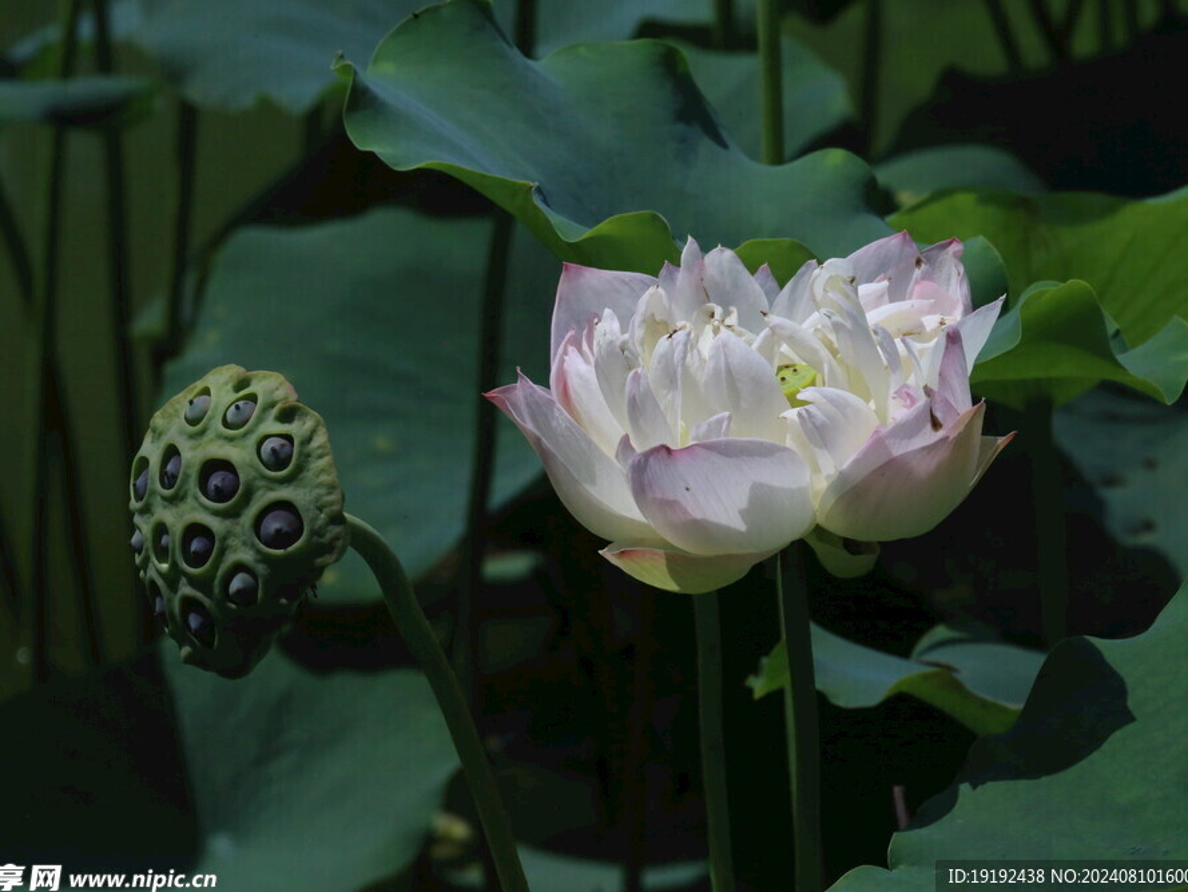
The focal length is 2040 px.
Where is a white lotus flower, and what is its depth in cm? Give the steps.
Position in the image: (762, 405)
Opposite edges: (527, 435), (966, 381)
Size in pixels = sqrt((966 - 527)^2 + (435 - 381)^2) = 442 px
Physical size: about 15.1 cm
Depth = focal length * physical size / size in pixels = 2040 * 15.1 / 442 = 69.7 cm
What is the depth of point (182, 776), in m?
1.125
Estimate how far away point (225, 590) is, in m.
0.688
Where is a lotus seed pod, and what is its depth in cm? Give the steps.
Position in the image: (234, 515)
Opposite edges: (221, 674), (245, 373)
Size in pixels = sqrt((245 - 221)^2 + (674 - 373)^2) = 302 px
Physical size: about 10.3 cm
Depth = focal length * physical size / size in pixels = 2040 * 10.3 / 302 = 69.6 cm
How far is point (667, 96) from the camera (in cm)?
95.5
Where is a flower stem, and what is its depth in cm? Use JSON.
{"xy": [801, 724], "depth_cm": 74.9}
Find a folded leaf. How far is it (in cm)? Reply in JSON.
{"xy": [1075, 351], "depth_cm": 82.4}
